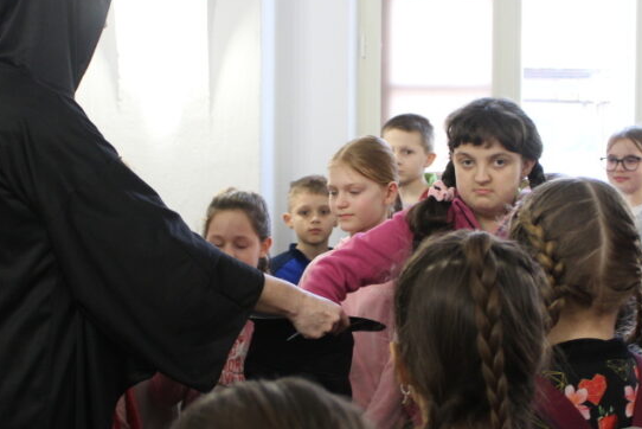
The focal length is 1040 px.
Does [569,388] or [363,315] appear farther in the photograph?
[363,315]

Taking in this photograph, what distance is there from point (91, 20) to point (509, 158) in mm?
963

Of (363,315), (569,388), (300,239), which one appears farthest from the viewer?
(300,239)

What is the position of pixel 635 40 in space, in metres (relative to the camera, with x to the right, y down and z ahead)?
(1.68, -0.93, 5.52)

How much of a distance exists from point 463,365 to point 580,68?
187 inches

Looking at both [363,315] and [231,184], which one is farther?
[231,184]

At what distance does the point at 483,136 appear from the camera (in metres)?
2.35

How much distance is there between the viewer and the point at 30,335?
6.34 ft

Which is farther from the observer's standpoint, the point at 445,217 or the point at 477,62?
the point at 477,62

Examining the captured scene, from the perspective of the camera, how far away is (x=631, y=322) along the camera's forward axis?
5.72 ft

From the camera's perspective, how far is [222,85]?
214 inches

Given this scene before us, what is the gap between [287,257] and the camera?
4.17 meters

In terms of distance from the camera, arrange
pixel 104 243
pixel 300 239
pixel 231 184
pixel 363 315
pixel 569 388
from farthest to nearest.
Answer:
pixel 231 184 → pixel 300 239 → pixel 363 315 → pixel 104 243 → pixel 569 388

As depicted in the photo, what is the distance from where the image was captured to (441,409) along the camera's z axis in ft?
4.09

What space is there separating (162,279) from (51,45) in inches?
20.3

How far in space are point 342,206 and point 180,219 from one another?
3.98ft

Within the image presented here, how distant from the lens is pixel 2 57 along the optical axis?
6.62 ft

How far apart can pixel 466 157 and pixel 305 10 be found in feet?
11.5

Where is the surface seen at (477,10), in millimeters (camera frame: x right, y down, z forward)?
(862, -1120, 5697)

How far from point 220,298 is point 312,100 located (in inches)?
152

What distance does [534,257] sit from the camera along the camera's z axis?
5.27ft

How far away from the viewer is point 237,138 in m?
5.41

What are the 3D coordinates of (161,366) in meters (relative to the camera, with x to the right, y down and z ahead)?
(-0.30, 0.28, 1.94)
